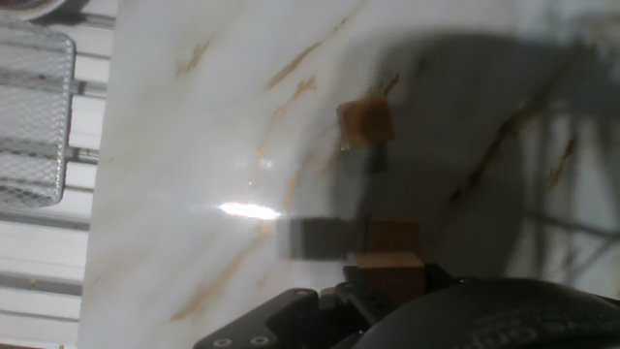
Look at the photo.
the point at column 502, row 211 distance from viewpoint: 31.3 centimeters.
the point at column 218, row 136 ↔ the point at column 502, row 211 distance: 20.7 centimeters.
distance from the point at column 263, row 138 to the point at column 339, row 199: 6.9 centimeters.
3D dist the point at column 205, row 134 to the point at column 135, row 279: 11.1 centimeters.
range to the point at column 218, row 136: 30.3 centimeters.
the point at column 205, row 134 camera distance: 30.3 centimeters.
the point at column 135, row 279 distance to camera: 30.3 centimeters.
